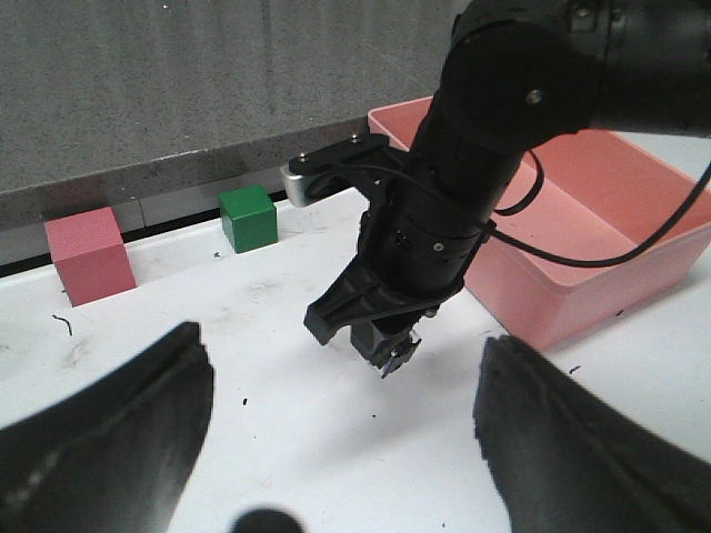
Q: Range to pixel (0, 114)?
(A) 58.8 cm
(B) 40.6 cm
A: (A)
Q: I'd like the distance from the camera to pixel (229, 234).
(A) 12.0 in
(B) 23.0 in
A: (B)
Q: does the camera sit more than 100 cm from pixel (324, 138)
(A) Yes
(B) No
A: (B)
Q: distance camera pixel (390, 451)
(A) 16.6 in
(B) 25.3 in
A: (A)
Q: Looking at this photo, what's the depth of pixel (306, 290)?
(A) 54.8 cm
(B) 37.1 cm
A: (A)
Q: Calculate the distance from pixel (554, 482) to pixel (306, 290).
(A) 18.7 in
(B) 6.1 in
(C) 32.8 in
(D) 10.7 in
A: (A)
